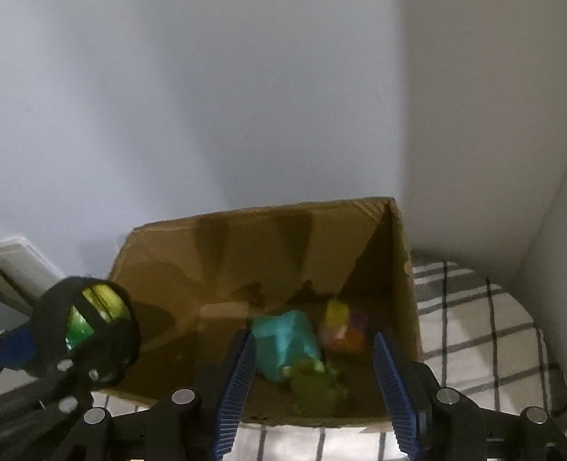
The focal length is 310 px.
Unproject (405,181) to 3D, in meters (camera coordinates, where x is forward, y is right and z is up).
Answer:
(0.269, 0.111, 0.047)

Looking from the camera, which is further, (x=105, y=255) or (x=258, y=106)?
(x=105, y=255)

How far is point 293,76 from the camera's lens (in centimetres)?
21.2

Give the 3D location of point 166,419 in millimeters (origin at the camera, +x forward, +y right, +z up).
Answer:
(64, -31, -47)

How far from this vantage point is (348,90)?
0.700 ft

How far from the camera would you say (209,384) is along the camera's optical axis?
0.271ft

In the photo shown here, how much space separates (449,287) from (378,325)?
3.79 inches

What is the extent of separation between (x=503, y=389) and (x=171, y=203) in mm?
403

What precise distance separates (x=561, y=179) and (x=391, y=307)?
22.7 centimetres

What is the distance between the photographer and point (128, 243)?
0.822ft

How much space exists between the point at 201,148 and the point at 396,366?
0.250 m

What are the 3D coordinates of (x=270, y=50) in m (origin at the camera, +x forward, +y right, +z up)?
(0.198, -0.012, 0.131)

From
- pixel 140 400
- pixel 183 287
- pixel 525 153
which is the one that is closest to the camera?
pixel 140 400

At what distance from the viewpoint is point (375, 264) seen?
0.816 ft

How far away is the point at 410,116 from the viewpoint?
0.715 ft

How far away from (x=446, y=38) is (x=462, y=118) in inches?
2.78

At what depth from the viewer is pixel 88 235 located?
0.417 meters

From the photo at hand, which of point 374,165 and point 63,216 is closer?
point 374,165

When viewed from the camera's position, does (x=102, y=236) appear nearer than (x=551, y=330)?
No

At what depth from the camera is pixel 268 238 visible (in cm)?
24.3

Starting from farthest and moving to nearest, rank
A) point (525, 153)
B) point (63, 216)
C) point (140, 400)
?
point (63, 216) > point (525, 153) > point (140, 400)

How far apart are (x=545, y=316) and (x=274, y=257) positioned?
31.1cm

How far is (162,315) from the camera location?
0.279 meters
